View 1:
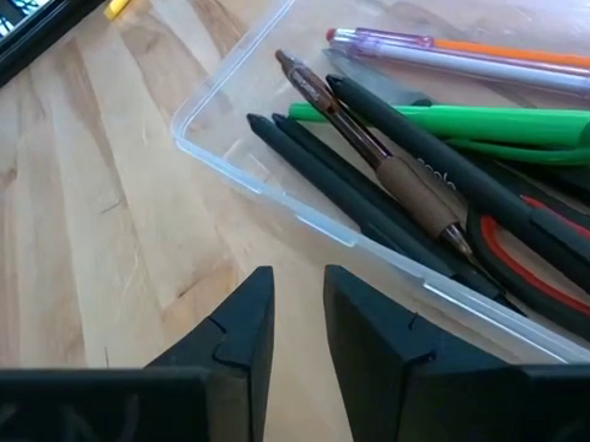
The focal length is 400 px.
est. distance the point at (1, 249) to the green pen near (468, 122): 11.6 in
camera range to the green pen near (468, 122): 5.5 in
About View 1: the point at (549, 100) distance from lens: 6.1 in
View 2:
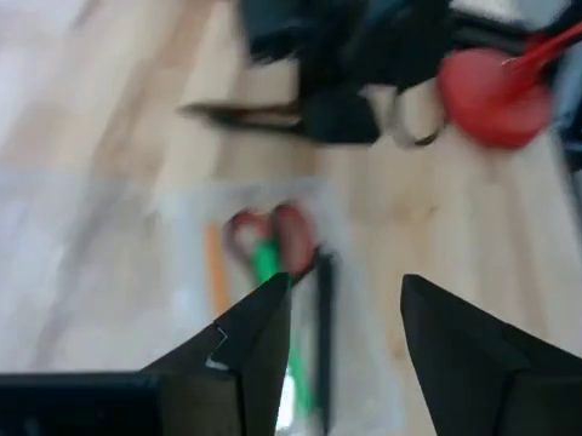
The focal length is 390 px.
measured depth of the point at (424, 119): 18.6 in
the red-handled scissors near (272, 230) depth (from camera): 14.3 in
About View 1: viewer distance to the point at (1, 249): 10.4 in
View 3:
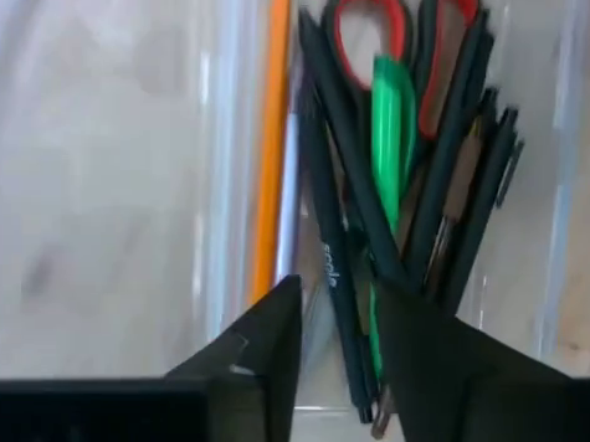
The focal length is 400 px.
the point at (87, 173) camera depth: 6.5 in
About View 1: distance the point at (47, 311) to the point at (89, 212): 2.5 in
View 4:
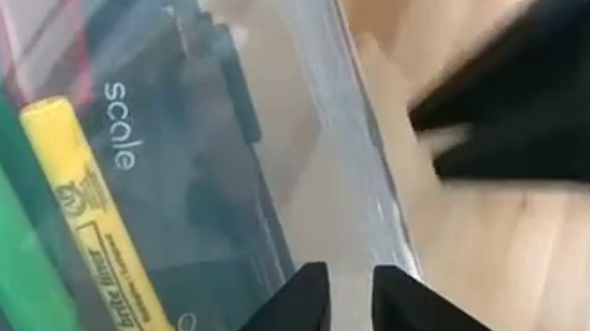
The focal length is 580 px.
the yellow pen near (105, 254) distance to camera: 4.5 in
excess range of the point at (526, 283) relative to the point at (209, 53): 4.4 in
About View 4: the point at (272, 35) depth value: 6.4 in
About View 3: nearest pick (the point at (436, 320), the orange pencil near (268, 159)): the point at (436, 320)
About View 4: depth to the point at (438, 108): 6.3 in
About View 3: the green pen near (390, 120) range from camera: 6.1 in
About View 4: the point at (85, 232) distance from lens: 4.5 in
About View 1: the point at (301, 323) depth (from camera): 5.9 in
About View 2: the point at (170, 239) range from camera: 13.6 in
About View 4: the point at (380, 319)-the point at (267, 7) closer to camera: the point at (380, 319)
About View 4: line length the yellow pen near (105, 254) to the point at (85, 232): 0.2 in
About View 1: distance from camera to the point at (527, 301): 4.7 in
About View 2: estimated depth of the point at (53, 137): 14.6 in
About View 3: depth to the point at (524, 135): 7.5 in
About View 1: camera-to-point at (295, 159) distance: 7.2 in
